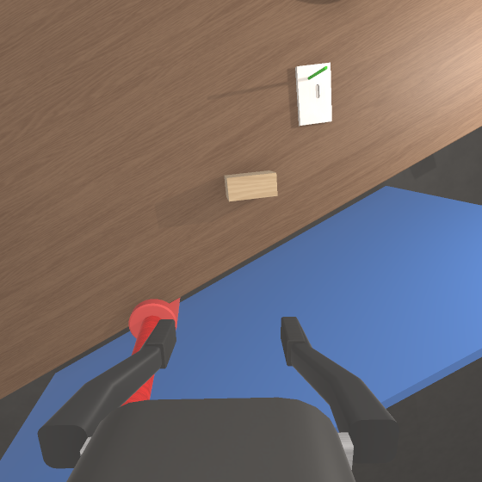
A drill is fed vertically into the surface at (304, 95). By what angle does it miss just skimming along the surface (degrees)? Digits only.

90

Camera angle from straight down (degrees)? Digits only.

20

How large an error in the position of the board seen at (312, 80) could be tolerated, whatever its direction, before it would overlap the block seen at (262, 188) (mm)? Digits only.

89

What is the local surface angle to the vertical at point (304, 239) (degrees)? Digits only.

0

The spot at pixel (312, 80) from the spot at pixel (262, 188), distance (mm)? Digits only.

193

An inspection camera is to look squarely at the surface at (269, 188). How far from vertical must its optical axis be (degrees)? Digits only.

0

